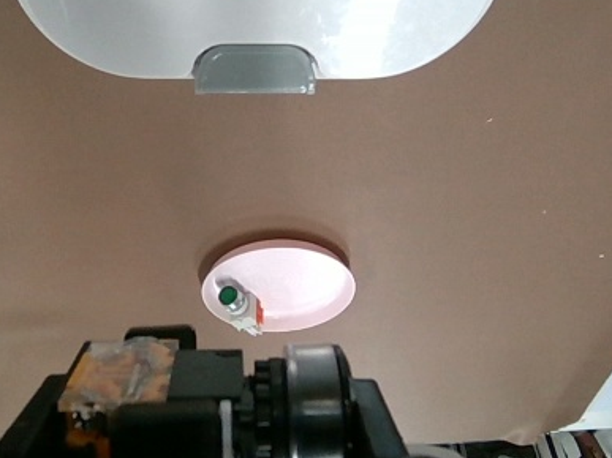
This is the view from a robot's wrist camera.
* **measured depth of the surface at <7, 452>:** 11.6 cm.
* **range to the surface at <143, 144>:** 56.2 cm.
* **the surface at <109, 202> vs the surface at <462, 56> nearer camera:** The surface at <462, 56>.
* **Distance (the surface at <158, 367>, the surface at <109, 202>):** 51.1 cm.
